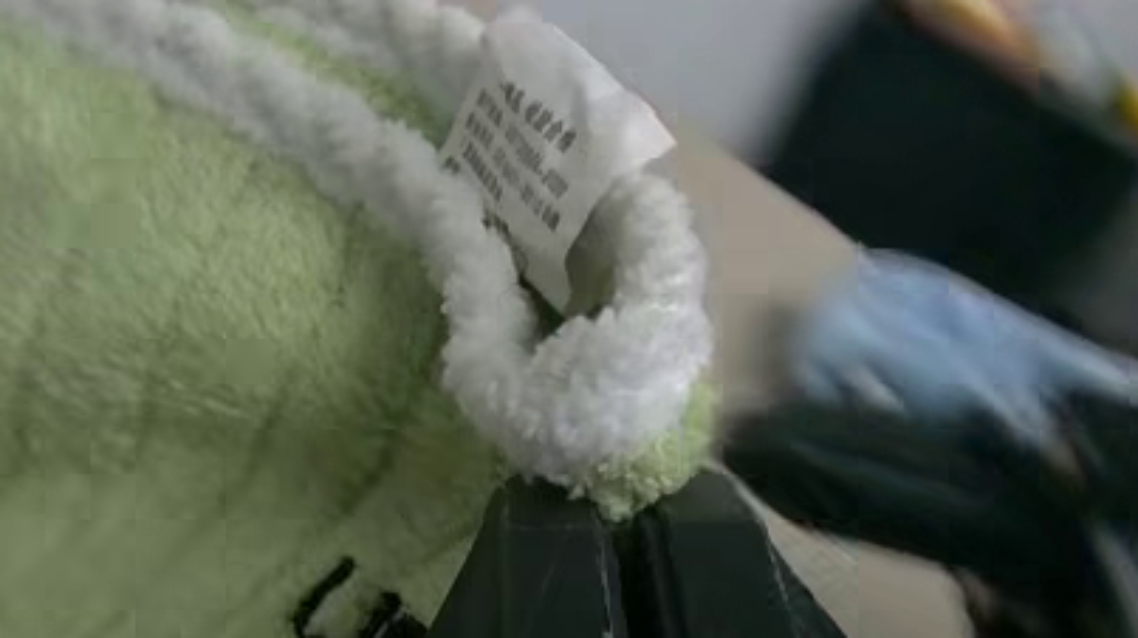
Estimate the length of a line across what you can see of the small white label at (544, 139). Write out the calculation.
True size ≈ 1.8 cm
Opposite edges: (491, 219), (598, 60)
Apparent size = √((598 - 491)² + (219 - 60)²) = 192 px
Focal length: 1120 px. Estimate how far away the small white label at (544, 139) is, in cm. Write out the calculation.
Depth = focal length × true size / apparent size = 1120 × 1.8 / 192 = 10.5 cm
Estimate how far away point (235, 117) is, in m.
0.12
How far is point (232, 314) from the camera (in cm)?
11.1
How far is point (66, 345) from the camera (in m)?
0.11
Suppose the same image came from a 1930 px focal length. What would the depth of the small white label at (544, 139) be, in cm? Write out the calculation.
Depth = focal length × true size / apparent size = 1930 × 1.8 / 192 = 18.1 cm
